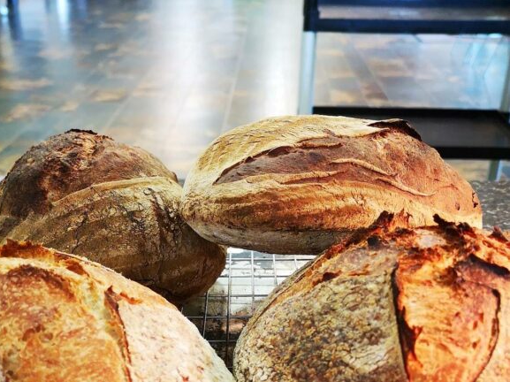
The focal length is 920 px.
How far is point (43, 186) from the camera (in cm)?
84.1
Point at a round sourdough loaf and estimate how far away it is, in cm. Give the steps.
Pixel: (319, 182)
Opposite edges: (184, 190), (460, 177)
Size in the image = sqrt((460 - 184)**2 + (190 - 177)**2) = 276 px
Physical size ~ 24.0 cm
Depth = focal length * physical size / size in the image = 920 * 24.0 / 276 = 80.0 cm
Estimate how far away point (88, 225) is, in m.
0.823
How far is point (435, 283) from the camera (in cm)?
67.3
